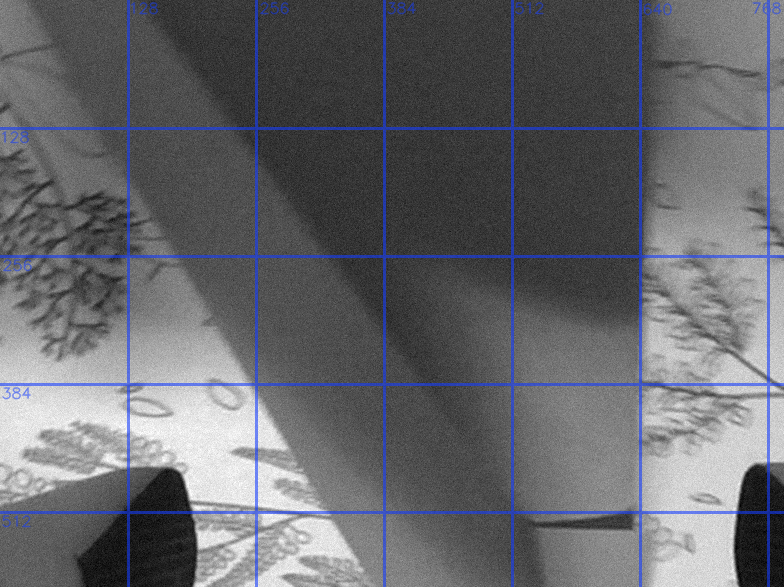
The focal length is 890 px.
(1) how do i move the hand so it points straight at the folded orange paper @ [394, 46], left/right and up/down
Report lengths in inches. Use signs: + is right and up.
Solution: [-0.3, +1.6]
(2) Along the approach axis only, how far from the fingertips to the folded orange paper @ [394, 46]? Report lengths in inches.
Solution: 1.3
